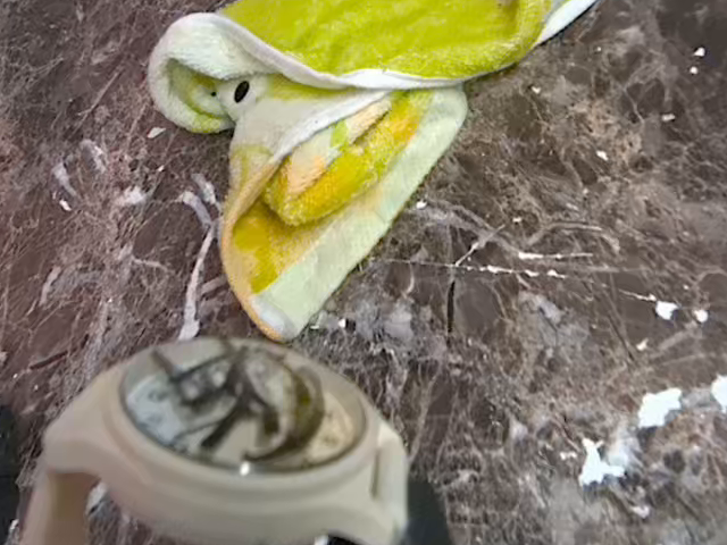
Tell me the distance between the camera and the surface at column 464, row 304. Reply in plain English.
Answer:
Around 27.3 cm.
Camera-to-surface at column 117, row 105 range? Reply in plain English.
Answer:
36.9 cm, roughly.
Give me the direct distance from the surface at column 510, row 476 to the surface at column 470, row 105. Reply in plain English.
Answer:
Straight line: 13.0 cm.
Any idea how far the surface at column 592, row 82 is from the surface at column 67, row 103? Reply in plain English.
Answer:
About 25.5 cm.
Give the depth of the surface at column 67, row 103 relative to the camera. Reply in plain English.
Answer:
Around 38.0 cm.
